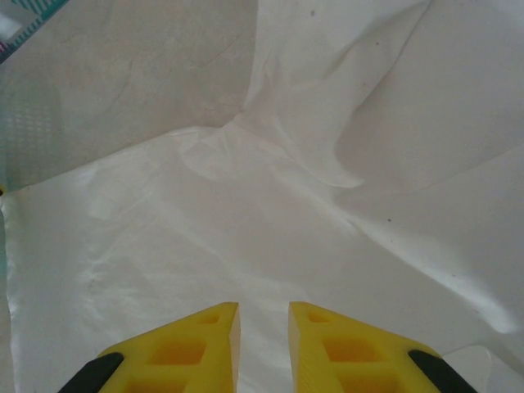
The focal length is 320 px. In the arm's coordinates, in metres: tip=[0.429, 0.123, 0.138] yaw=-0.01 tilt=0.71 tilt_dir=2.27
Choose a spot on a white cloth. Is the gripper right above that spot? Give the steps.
White cloth: pixel (359, 192)
Spot straight below the gripper: (360, 263)
Offset right in the picture ~ 0.001 m
Offset up in the picture ~ 0.044 m
Picture right, in the arm's axes = (cos(yaw), sin(yaw)) = (cos(-0.01), sin(-0.01)) = (1.000, -0.010)
Picture up, in the arm's axes = (-sin(yaw), cos(yaw)) = (0.010, 1.000)
Move = offset right * picture right + offset up * picture up = 0.001 * (1.000, -0.010) + 0.044 * (0.010, 1.000) = (0.001, 0.044) m
New position = tip + move = (0.429, 0.123) + (0.001, 0.044) = (0.430, 0.167) m
Distance to move = sqrt(0.001**2 + 0.044**2) = 0.044 m
Lined up (within 0.02 m)? 0.044 >= 0.02, so no
